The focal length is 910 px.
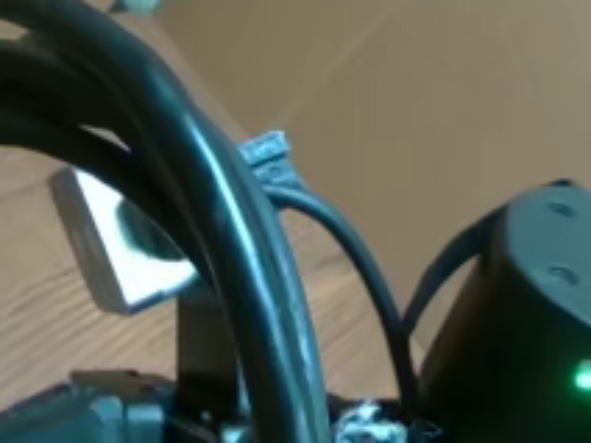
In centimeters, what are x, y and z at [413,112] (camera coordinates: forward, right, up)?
(98.0, 12.9, 11.9)

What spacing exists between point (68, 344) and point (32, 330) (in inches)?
1.24

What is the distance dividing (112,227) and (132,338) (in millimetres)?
568

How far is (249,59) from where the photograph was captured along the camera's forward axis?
1060 mm

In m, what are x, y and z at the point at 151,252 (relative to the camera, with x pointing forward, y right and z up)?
(0.224, -0.035, -0.007)

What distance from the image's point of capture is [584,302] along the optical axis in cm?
20.5

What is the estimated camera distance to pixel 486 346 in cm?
21.9

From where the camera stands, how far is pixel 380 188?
102.7 centimetres

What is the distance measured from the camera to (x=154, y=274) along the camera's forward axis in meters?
0.225

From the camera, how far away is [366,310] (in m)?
1.021

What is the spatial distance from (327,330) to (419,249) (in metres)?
0.151

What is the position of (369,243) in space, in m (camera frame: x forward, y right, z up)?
(1.053, 0.086, -0.024)

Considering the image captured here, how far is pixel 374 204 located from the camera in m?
1.037

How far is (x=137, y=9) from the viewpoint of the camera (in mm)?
1092

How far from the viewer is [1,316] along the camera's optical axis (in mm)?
709
